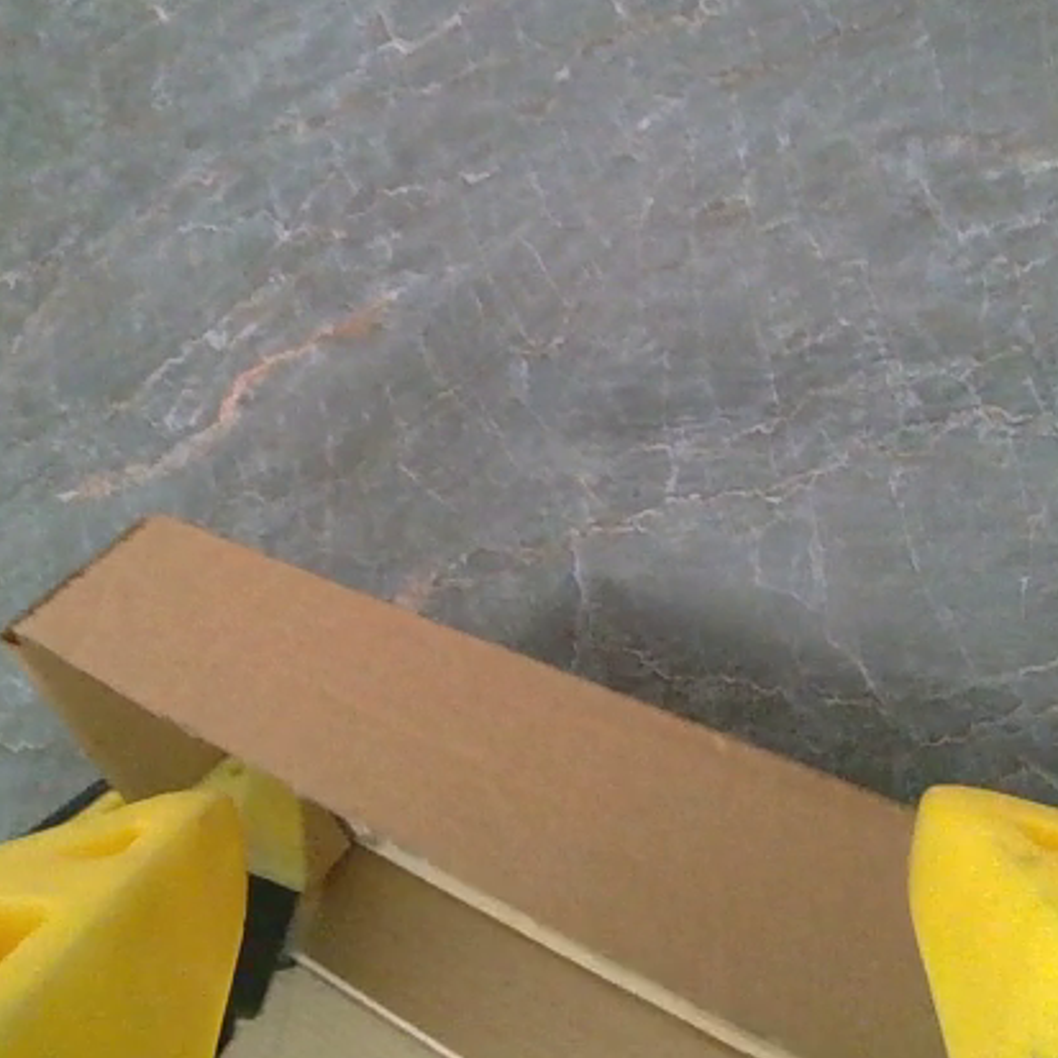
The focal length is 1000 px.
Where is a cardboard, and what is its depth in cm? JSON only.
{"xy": [718, 874], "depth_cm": 14.6}
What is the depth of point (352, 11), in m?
0.38
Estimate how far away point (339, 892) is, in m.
0.27
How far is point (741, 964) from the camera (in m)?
0.14
